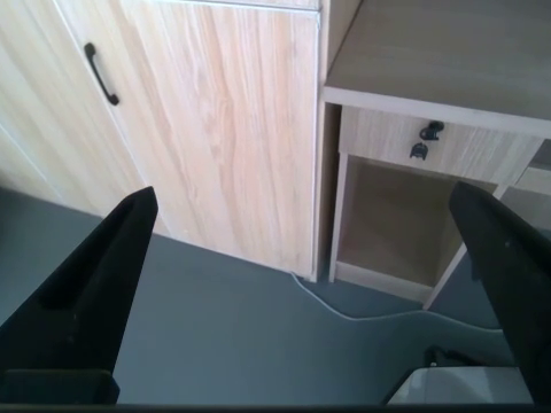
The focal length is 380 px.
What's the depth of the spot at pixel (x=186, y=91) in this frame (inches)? 23
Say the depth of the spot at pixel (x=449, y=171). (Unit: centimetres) 56
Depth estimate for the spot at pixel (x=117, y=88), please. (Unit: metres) 0.63
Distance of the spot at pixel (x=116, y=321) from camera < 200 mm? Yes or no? yes
